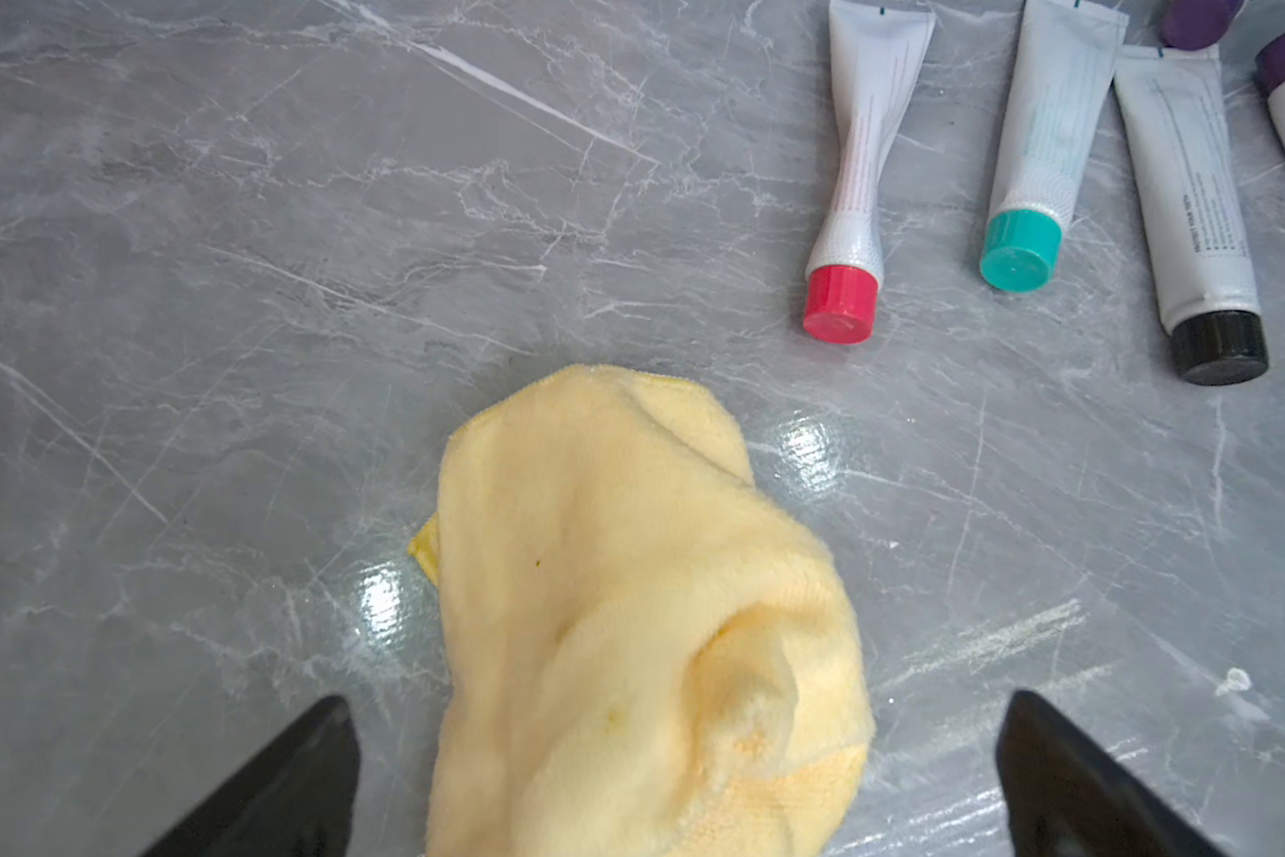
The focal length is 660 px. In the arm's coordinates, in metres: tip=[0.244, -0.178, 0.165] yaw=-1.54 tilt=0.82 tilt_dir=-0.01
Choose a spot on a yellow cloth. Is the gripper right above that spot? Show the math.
Yellow cloth: at (659, 717)
Where the gripper would land: (675, 674)
Error right in the picture ≈ -0.004 m
Error up in the picture ≈ -0.011 m
Picture right, in the arm's axes = (cos(yaw), sin(yaw)) = (cos(-1.54), sin(-1.54)) = (0.031, -1.000)
Picture up, in the arm's axes = (-sin(yaw), cos(yaw)) = (1.000, 0.031)
Move = error right × picture right + error up × picture up = -0.004 × (0.031, -1.000) + (-0.011) × (1.000, 0.031) = (-0.011, 0.004) m
Goal = tip + move = (0.244, -0.178) + (-0.011, 0.004) = (0.233, -0.174) m
Distance to move = √((-0.011)² + 0.004²) = 0.012 m
Lined up (within 0.02 m)? 0.012 < 0.02, so yes
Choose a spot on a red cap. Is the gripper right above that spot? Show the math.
Red cap: at (842, 291)
Where the gripper would land: (675, 674)
Error right in the picture ≈ 0.063 m
Error up in the picture ≈ 0.122 m
Picture right, in the arm's axes = (cos(yaw), sin(yaw)) = (cos(-1.54), sin(-1.54)) = (0.031, -1.000)
Picture up, in the arm's axes = (-sin(yaw), cos(yaw)) = (1.000, 0.031)
Move = error right × picture right + error up × picture up = 0.063 × (0.031, -1.000) + 0.122 × (1.000, 0.031) = (0.124, -0.059) m
Goal = tip + move = (0.244, -0.178) + (0.124, -0.059) = (0.368, -0.237) m
Distance to move = √(0.124² + (-0.059)²) = 0.137 m
Lined up (within 0.02 m)? 0.137 ≥ 0.02, so no
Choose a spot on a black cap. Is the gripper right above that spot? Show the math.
Black cap: at (1222, 352)
Where the gripper would land: (675, 674)
Error right in the picture ≈ 0.212 m
Error up in the picture ≈ 0.103 m
Picture right, in the arm's axes = (cos(yaw), sin(yaw)) = (cos(-1.54), sin(-1.54)) = (0.031, -1.000)
Picture up, in the arm's axes = (-sin(yaw), cos(yaw)) = (1.000, 0.031)
Move = error right × picture right + error up × picture up = 0.212 × (0.031, -1.000) + 0.103 × (1.000, 0.031) = (0.110, -0.209) m
Goal = tip + move = (0.244, -0.178) + (0.110, -0.209) = (0.354, -0.387) m
Distance to move = √(0.110² + (-0.209)²) = 0.236 m
Lined up (within 0.02 m)? 0.236 ≥ 0.02, so no
